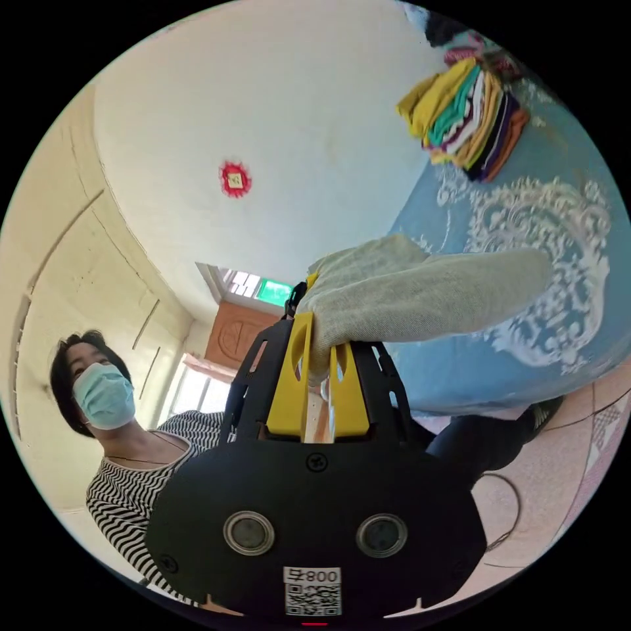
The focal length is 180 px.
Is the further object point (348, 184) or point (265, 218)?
point (265, 218)

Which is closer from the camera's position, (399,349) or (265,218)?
(399,349)

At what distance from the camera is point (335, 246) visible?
1.423 m

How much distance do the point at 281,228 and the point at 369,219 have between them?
26.16 inches

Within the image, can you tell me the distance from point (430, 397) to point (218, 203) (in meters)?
1.706

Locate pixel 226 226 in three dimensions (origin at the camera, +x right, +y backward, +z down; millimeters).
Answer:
(-775, -1329, -804)

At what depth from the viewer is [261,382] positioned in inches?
2.94

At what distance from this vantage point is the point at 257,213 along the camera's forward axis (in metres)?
1.196

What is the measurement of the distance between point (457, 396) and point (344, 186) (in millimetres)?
1164

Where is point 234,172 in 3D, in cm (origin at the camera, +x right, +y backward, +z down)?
(-54.1, -88.7, -96.3)

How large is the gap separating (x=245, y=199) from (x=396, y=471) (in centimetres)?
148.8

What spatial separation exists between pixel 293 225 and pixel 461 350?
131.2 cm

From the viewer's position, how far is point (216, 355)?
2848 millimetres

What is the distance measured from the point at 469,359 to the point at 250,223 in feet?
5.148

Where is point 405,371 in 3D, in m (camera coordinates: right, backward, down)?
(0.321, -0.611, 0.182)

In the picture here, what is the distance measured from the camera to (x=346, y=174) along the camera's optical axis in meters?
0.846

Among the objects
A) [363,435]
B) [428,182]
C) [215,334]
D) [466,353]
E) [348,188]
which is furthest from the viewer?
[215,334]

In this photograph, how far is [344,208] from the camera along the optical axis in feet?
3.556

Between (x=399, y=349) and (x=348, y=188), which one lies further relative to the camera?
(x=348, y=188)

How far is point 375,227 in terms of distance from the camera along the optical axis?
118.5 centimetres

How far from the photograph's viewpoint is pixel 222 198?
108.2 centimetres

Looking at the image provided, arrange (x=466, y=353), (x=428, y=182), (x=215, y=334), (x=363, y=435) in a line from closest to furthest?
(x=363, y=435)
(x=466, y=353)
(x=428, y=182)
(x=215, y=334)

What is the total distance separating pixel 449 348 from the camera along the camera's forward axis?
1.428 feet
